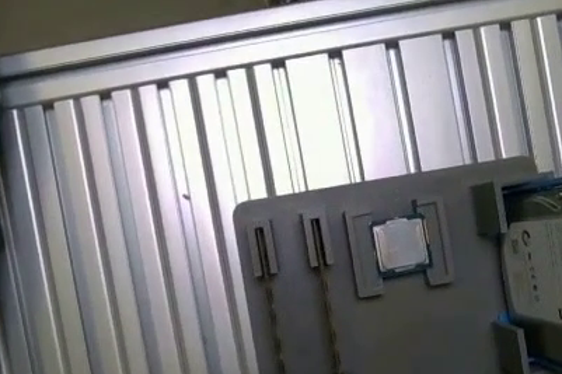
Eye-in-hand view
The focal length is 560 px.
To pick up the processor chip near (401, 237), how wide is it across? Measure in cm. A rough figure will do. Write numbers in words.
three centimetres

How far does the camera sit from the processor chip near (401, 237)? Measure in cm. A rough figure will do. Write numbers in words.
thirty-six centimetres

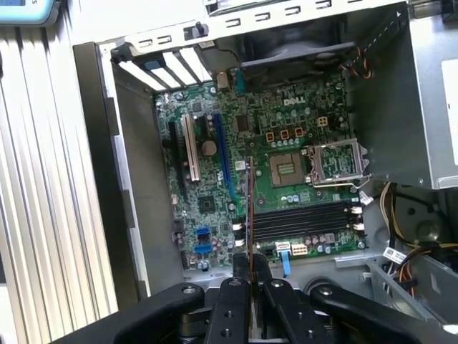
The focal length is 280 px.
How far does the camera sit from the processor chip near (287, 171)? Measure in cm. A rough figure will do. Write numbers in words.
thirty-seven centimetres

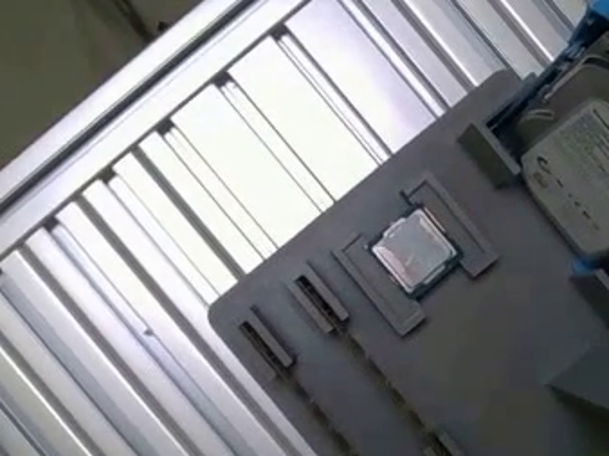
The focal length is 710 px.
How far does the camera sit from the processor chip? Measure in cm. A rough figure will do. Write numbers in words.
thirty-six centimetres

